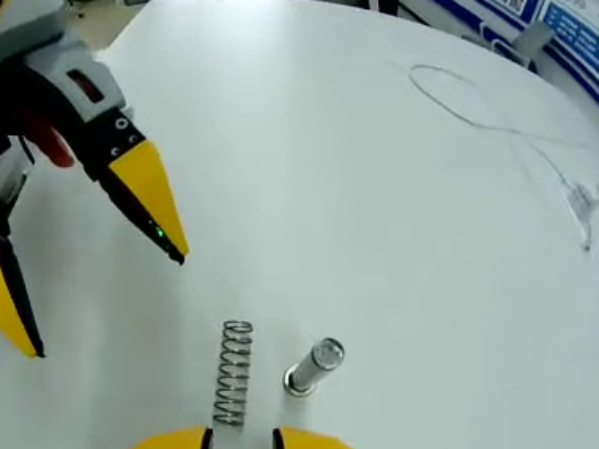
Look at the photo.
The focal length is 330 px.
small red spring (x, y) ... small red spring not found
